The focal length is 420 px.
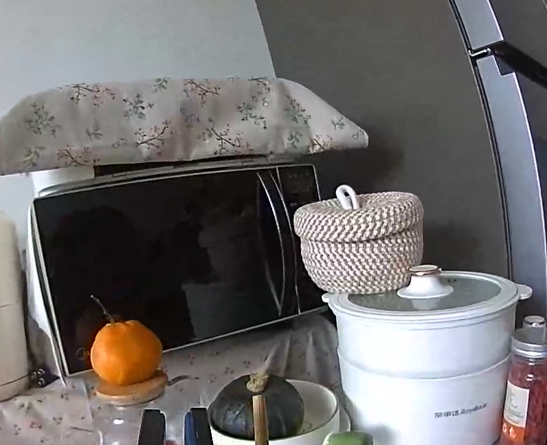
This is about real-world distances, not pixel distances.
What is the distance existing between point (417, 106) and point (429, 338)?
483 millimetres

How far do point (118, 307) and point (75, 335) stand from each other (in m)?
0.071

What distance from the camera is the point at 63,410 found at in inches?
19.90

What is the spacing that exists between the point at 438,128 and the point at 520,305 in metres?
0.316

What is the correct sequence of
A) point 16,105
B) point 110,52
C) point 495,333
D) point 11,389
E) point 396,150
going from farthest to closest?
point 110,52 → point 396,150 → point 11,389 → point 16,105 → point 495,333

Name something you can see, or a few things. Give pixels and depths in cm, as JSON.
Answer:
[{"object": "white pot", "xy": [422, 373], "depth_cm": 38.3}, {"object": "microwave", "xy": [174, 270], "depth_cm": 58.0}]

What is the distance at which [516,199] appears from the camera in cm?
58.8

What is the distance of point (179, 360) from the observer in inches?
23.62

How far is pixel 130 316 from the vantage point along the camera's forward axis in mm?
537

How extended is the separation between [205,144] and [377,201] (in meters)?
0.252

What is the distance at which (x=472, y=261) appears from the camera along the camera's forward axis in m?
0.671

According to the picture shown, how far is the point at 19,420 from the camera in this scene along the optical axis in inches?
18.50

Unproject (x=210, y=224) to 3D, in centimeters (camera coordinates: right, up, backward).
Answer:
(-9.1, -0.3, -61.4)

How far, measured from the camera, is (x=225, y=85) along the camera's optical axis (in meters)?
0.625

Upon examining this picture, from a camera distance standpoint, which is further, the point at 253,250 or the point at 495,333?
the point at 253,250

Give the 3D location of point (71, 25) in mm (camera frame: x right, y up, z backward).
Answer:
(-429, 485, -836)

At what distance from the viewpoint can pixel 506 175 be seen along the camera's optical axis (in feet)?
1.958

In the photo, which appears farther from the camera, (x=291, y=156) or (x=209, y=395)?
(x=291, y=156)
